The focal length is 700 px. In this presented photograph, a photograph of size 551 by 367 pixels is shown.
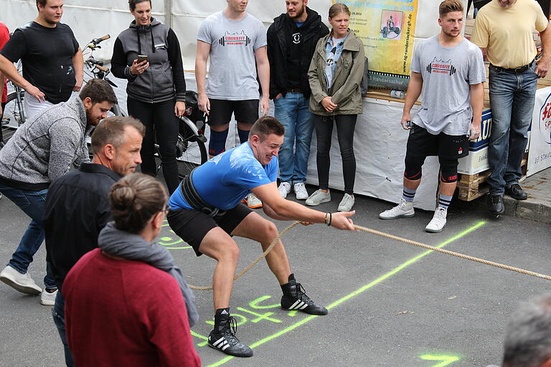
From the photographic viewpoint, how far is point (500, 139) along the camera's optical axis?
22.5 ft

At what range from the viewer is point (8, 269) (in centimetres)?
525

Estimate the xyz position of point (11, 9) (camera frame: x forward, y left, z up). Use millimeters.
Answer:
(10242, 3892, 2561)

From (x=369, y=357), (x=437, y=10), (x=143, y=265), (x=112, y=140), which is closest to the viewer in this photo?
(x=143, y=265)

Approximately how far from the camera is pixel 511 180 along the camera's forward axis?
282 inches

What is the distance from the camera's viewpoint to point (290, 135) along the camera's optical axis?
7.64 m

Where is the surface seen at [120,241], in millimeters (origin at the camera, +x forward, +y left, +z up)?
(2455, 548, -206)

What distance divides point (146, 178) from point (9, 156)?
248 centimetres

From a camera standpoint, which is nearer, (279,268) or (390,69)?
(279,268)

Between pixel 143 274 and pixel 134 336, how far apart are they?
0.75ft

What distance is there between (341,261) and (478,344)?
1657mm

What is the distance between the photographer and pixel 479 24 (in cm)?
669

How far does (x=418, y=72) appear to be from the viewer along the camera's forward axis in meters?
6.67

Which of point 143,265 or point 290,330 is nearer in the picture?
point 143,265

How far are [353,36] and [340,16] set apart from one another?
0.26 metres

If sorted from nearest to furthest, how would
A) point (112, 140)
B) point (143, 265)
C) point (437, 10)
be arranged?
point (143, 265) → point (112, 140) → point (437, 10)

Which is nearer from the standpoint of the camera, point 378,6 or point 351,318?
point 351,318

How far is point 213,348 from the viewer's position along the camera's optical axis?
14.9 ft

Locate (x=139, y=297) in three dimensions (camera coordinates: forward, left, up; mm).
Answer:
(2422, 473, -398)

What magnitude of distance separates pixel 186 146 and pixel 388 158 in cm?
246

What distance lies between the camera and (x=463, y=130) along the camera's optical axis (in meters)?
6.49

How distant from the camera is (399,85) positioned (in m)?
7.22

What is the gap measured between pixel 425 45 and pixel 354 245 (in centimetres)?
200
